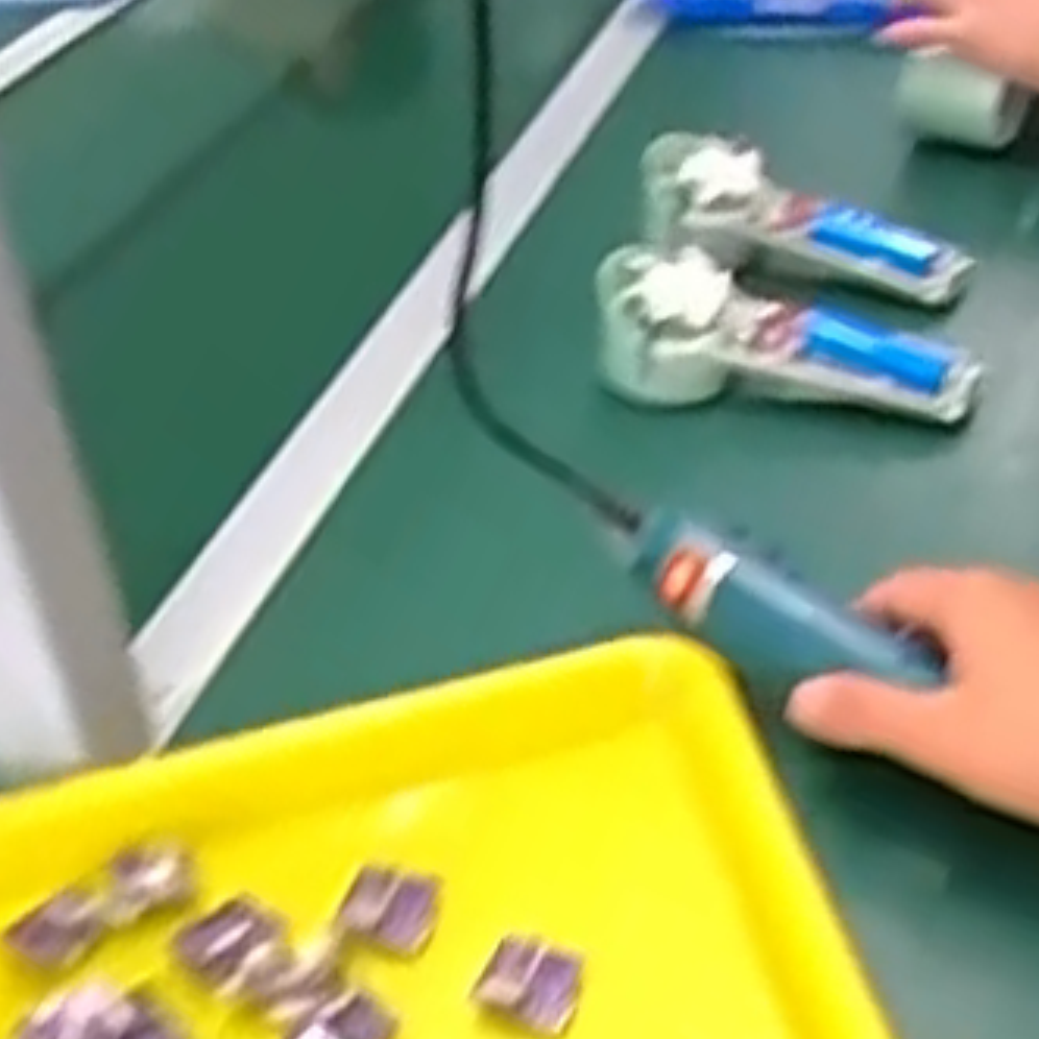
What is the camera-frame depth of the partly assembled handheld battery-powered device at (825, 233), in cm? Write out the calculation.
Opposite edges: (642, 174), (970, 273)
Physical span across the line of sight: about 17.8 cm
Apparent span = sqrt((970 - 642)^2 + (273 - 174)^2) = 343 px
Focal length: about 1770 px
Depth = focal length * physical span / apparent span = 1770 * 17.8 / 343 = 91.9 cm
